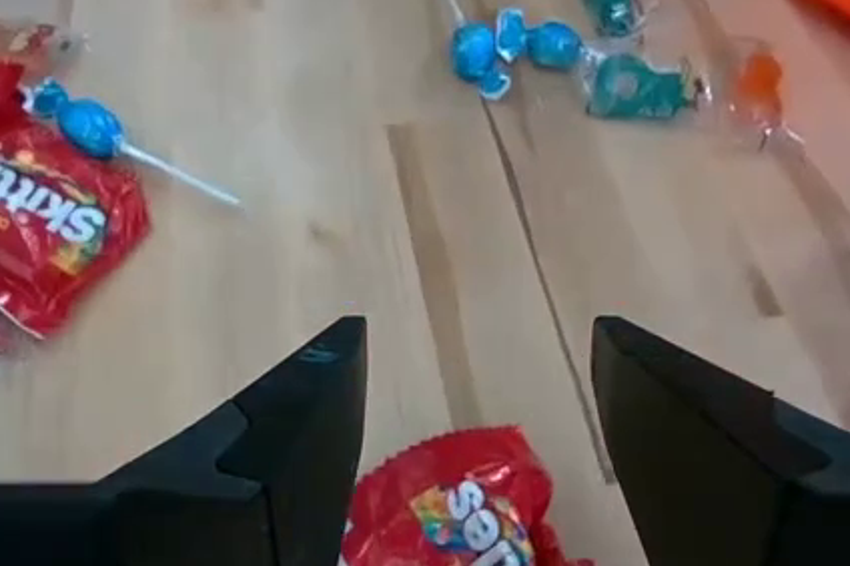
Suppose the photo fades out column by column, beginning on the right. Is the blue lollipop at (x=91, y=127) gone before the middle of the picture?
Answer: no
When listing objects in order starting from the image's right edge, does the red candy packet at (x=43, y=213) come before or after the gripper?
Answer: after
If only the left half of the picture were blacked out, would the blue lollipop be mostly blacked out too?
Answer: yes
